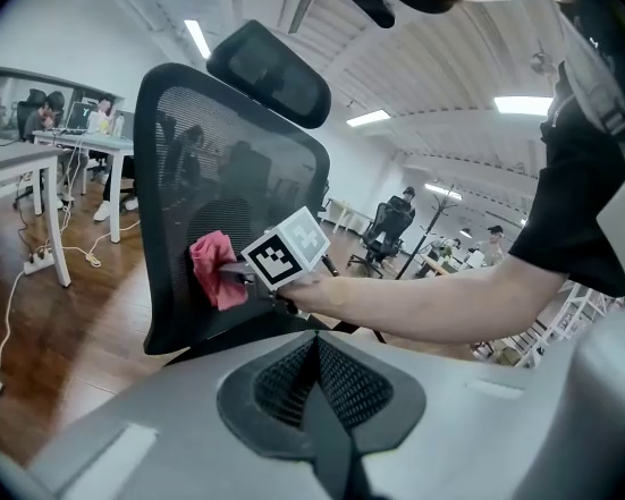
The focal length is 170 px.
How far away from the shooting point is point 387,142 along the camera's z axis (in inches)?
144.64

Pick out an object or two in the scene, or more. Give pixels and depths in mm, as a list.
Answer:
- pink cloth [213, 265]: 270 mm

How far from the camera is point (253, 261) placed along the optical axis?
0.21m

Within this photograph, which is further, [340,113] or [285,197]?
[340,113]

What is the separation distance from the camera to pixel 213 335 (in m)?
0.33

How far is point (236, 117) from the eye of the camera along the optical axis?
261mm

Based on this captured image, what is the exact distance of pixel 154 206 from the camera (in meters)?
0.19

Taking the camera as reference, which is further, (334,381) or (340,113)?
(340,113)

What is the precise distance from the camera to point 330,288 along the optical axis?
227mm

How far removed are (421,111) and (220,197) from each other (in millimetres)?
3396

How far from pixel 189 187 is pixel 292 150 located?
252 mm

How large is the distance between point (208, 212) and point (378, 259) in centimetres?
244.0

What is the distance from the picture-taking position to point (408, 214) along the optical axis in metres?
1.91

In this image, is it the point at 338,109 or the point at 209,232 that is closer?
the point at 209,232

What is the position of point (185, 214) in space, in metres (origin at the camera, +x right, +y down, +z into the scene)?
(-0.199, -0.056, 0.232)

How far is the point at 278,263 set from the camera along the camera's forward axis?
20.3 centimetres

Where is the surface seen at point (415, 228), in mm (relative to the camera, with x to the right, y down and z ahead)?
(2410, -511, 3668)

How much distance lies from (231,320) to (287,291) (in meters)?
0.22
